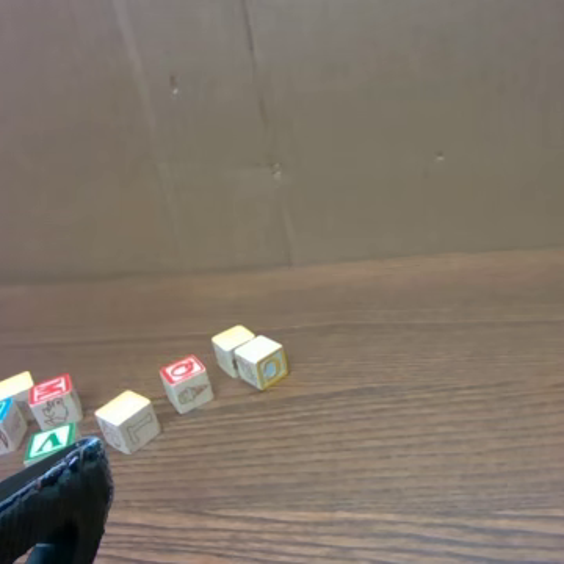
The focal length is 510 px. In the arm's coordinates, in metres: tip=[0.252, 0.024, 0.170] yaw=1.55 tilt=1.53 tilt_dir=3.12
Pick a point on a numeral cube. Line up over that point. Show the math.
Numeral cube: at (55, 406)
Going straight down, the gripper lands: below the picture
Gap right in the picture ≈ -0.259 m
Gap up in the picture ≈ 0.242 m
Picture right, in the arm's axes = (cos(yaw), sin(yaw)) = (cos(1.55), sin(1.55)) = (0.021, 1.000)
Picture up, in the arm's axes = (-sin(yaw), cos(yaw)) = (-1.000, 0.021)
Move = gap right · picture right + gap up · picture up = -0.259 · (0.021, 1.000) + 0.242 · (-1.000, 0.021) = (-0.247, -0.254) m
Target = tip + move = (0.252, 0.024) + (-0.247, -0.254) = (0.005, -0.230) m
Distance to move = √((-0.247)² + (-0.254)²) = 0.354 m
Lined up before the move (within 0.02 m)? 0.354 ≥ 0.02, so no
